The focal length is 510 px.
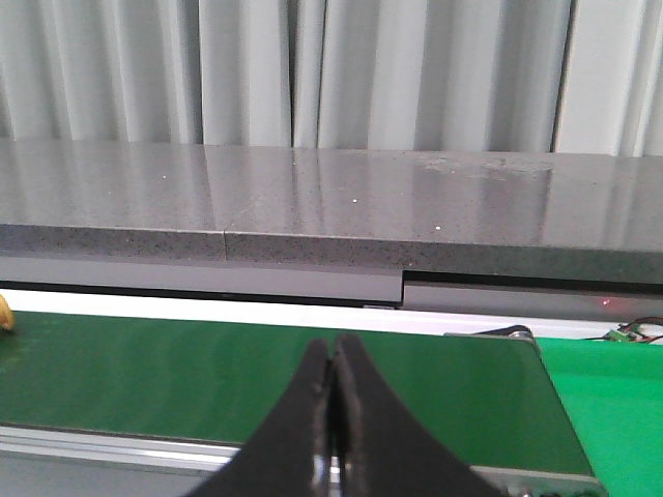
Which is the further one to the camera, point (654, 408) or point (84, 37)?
point (84, 37)

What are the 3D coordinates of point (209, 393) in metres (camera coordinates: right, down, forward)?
(-0.087, 0.116, 0.377)

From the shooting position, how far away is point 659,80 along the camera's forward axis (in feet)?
3.608

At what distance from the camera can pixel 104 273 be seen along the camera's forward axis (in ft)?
2.232

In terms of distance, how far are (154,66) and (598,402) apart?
46.09 inches

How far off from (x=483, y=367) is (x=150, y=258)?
44.1cm

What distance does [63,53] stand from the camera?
1.241 m

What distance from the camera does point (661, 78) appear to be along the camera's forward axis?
1101mm

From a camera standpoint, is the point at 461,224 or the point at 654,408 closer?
the point at 654,408

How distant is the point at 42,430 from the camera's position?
1.132 feet

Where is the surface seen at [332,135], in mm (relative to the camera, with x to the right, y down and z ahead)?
(9, -248, 1244)

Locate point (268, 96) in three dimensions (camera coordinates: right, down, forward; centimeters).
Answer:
(-14.2, -33.5, 122.4)

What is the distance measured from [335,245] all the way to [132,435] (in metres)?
0.338

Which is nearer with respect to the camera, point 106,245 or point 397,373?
point 397,373

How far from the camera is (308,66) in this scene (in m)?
1.185

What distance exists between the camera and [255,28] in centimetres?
116.6

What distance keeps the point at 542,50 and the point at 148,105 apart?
3.061ft

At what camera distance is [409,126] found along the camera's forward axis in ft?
3.973

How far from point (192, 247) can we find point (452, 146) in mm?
785

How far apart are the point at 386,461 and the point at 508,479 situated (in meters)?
0.284

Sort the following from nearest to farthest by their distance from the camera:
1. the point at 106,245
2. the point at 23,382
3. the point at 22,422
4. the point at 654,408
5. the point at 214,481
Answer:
the point at 214,481, the point at 22,422, the point at 23,382, the point at 654,408, the point at 106,245

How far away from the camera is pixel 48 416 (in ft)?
1.162

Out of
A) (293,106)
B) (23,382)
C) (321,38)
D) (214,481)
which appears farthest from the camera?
(293,106)
